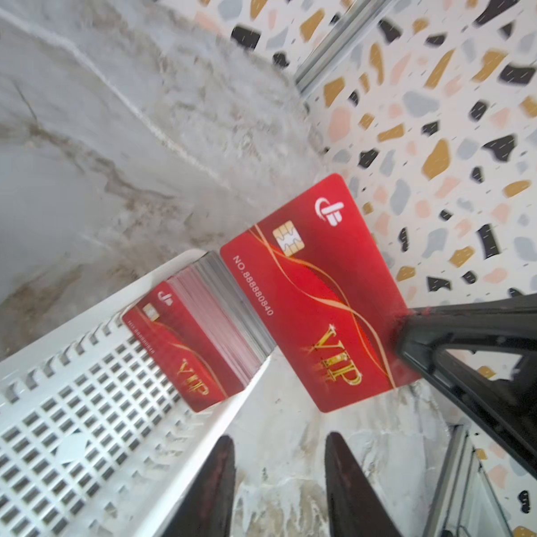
Looking at the red credit card located at 307,265 and the white basket, what sits nearer the lens is the red credit card.
The true width of the red credit card located at 307,265 is 5.2 cm.
Measured end to end, the red credit card located at 307,265 is approximately 8.3 cm.
